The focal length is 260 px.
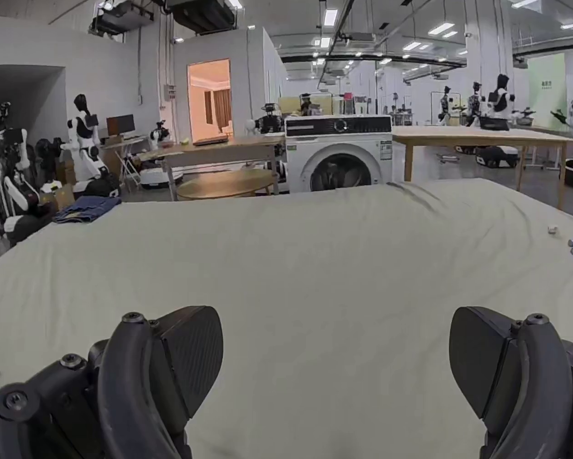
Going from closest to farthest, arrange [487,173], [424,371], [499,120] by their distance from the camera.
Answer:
[424,371], [499,120], [487,173]

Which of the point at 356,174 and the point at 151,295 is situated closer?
the point at 151,295

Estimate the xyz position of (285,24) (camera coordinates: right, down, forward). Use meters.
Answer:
(-0.326, -6.583, 6.666)

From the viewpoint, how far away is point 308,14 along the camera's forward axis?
6355 millimetres

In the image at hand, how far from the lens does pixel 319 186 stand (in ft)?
4.70

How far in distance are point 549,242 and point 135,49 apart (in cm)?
715.8

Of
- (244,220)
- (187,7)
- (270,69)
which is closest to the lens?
(244,220)

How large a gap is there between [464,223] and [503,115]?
13.070 ft

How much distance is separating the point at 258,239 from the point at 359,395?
45.4 centimetres

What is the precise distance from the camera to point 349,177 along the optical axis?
1408 mm

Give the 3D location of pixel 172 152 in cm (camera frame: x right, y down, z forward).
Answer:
(-72.4, -44.3, 148.2)

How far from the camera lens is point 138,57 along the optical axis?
4567 millimetres

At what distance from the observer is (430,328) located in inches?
12.65

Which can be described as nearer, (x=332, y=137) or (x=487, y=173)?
(x=332, y=137)

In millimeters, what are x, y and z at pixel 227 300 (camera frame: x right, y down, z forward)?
(-106, 125, 448)

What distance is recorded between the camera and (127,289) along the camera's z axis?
48.3 cm

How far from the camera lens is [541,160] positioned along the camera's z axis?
292.9 cm

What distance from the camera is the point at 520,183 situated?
1824mm

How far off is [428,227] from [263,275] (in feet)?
1.38

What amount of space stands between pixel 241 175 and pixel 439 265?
1762 mm

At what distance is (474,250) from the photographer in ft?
1.52

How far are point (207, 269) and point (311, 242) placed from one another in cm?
24.5

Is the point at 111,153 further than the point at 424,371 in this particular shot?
Yes
